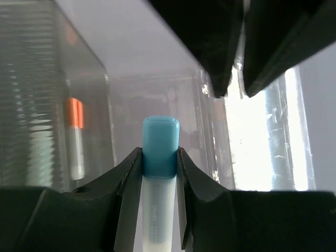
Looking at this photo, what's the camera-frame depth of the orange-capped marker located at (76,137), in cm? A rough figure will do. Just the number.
31
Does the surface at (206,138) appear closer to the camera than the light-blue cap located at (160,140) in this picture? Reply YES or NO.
NO.
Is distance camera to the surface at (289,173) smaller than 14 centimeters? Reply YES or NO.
NO.
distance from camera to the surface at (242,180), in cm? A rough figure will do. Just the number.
33
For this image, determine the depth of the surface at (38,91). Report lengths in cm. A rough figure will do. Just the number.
27
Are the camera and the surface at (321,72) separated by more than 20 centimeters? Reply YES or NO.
YES.
